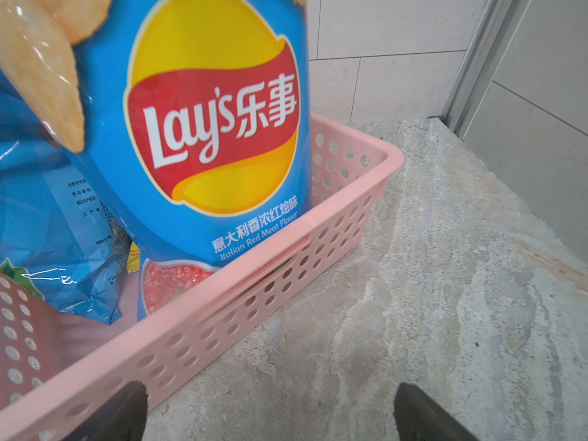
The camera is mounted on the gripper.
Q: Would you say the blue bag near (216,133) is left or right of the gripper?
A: Left.
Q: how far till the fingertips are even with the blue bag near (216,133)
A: Around 2.2 inches.
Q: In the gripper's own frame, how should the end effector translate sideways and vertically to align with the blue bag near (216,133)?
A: Left: 1.0 inches, then up: 3.1 inches.
